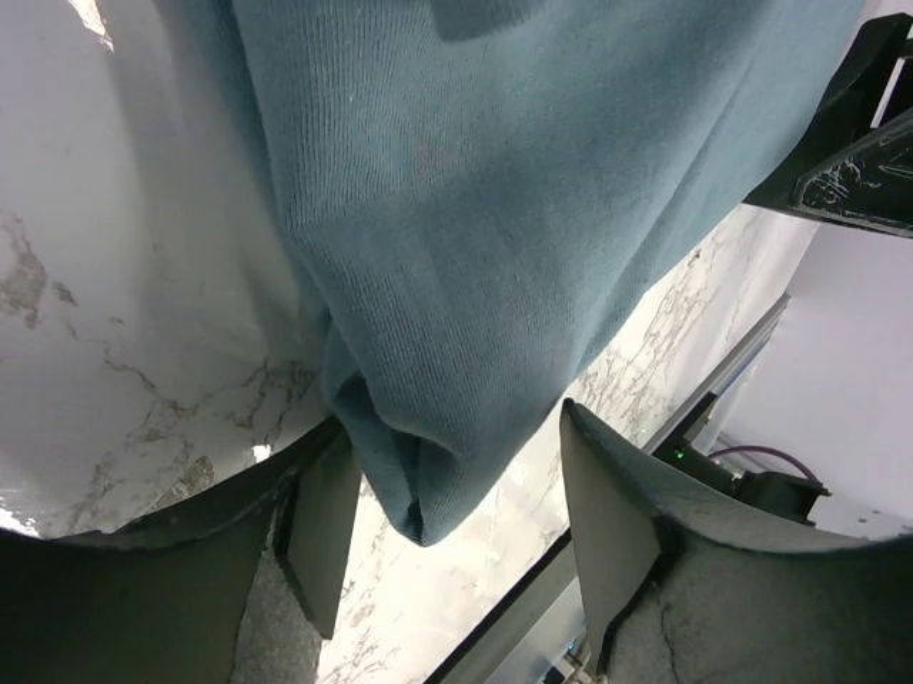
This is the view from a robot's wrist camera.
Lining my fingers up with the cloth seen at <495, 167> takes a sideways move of 0.008 metres to the right.
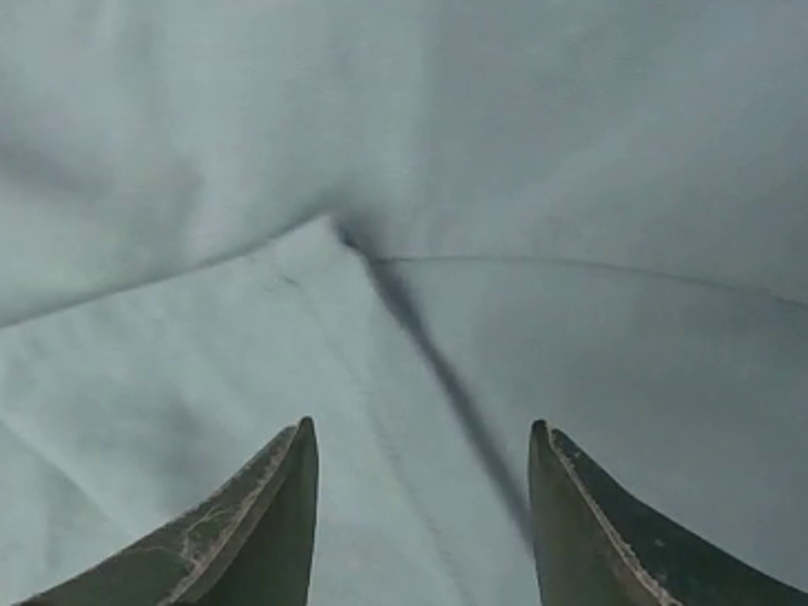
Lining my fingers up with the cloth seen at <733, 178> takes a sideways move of 0.061 metres to the right.
